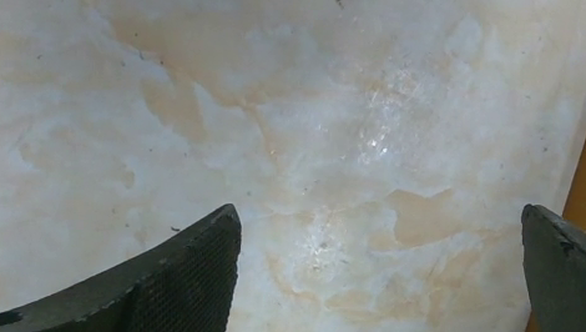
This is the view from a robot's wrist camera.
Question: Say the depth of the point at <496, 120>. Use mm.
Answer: 222

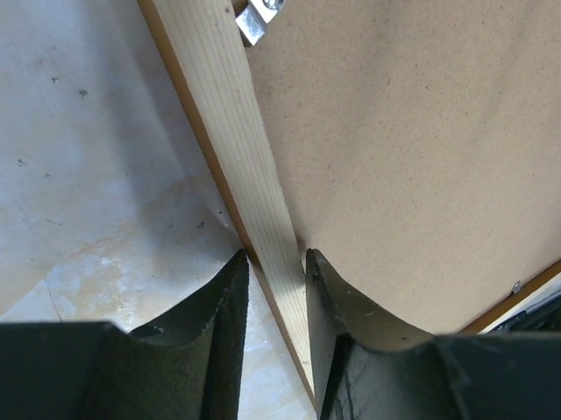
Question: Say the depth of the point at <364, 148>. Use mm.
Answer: 150

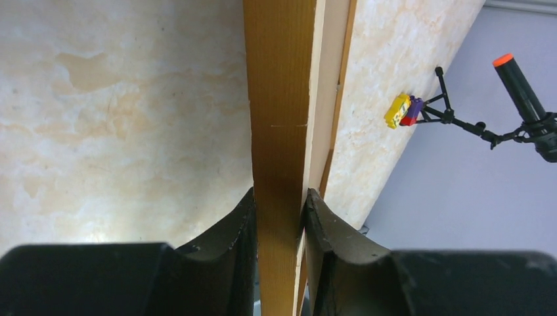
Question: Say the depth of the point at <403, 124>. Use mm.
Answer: 670

